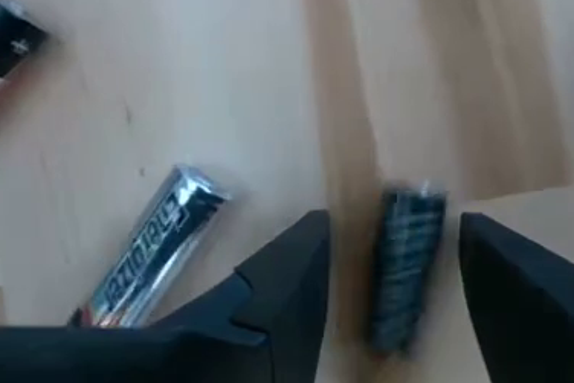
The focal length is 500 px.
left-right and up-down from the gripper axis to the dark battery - 1 mm right, 6 mm down.
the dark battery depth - 108 mm.
